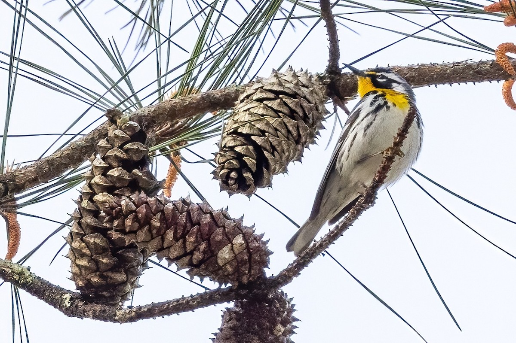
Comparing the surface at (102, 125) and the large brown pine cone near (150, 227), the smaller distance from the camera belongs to the large brown pine cone near (150, 227).
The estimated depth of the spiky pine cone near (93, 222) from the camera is 42.6cm.
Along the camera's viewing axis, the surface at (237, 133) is 46.3cm out.
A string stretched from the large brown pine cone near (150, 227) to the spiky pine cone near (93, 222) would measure 3.6cm.
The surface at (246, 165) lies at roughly 44.7cm from the camera.
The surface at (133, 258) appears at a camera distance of 43.4cm.
